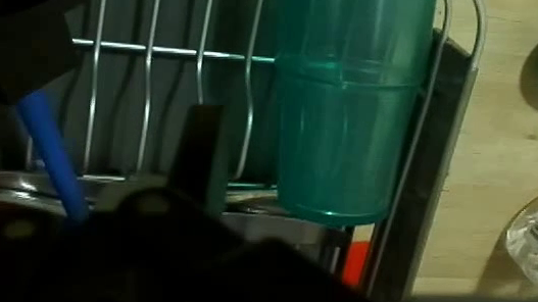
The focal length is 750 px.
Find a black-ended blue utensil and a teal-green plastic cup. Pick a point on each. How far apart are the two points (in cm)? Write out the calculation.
Black-ended blue utensil: at (53, 154), depth ~ 39.3 cm
Teal-green plastic cup: at (354, 89), depth ~ 38.2 cm
Difference in the image plane ~ 16.1 cm
Depth difference = 39.3 - 38.2 = 1.1 cm
Distance = sqrt(difference in the image plane**2 + depth difference**2) = sqrt(16.1**2 + 1.1**2) = 16.1 cm
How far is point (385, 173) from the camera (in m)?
0.405
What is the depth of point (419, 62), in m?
0.392
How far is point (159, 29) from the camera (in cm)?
46.5
